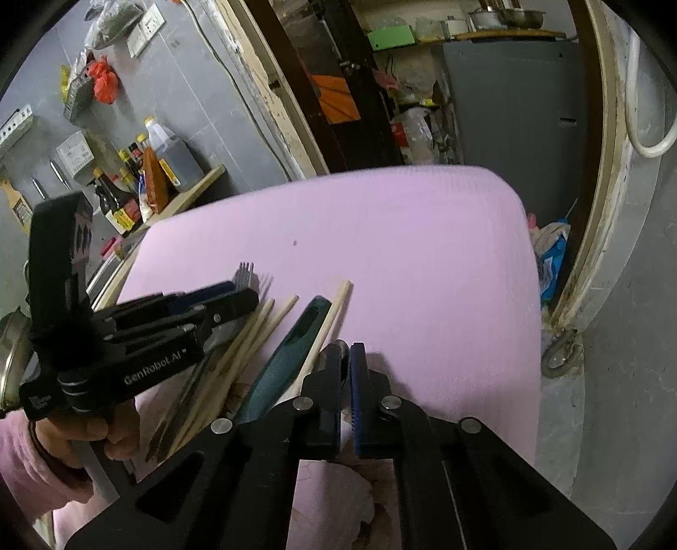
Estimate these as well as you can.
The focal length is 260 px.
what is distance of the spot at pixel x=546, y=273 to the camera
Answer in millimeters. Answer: Around 692 mm.
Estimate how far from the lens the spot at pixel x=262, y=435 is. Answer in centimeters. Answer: Around 6.1 cm.
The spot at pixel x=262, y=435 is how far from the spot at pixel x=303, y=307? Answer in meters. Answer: Around 0.114 m.
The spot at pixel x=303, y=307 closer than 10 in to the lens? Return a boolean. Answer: True
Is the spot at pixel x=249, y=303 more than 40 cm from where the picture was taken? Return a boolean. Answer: False
